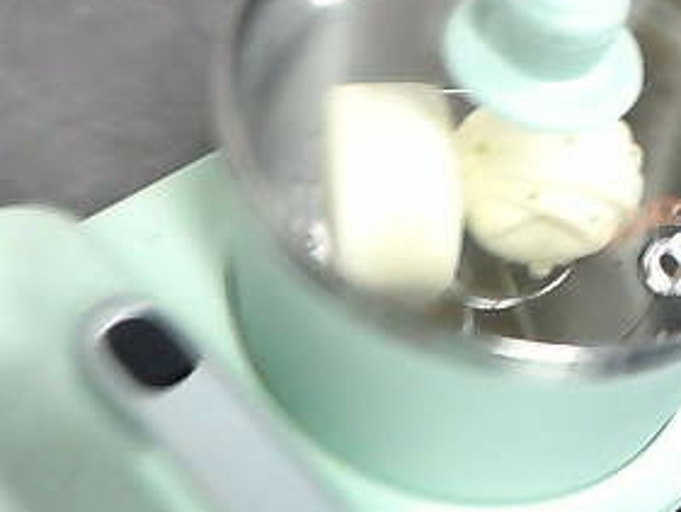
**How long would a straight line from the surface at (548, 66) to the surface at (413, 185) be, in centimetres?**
5.2 centimetres

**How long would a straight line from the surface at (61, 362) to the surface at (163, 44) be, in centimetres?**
22.6 centimetres

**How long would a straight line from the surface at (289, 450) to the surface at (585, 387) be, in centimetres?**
7.1 centimetres

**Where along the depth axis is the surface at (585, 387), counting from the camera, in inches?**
10.1 inches

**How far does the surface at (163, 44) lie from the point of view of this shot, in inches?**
19.2 inches

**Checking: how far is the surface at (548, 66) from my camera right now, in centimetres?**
26.4 centimetres

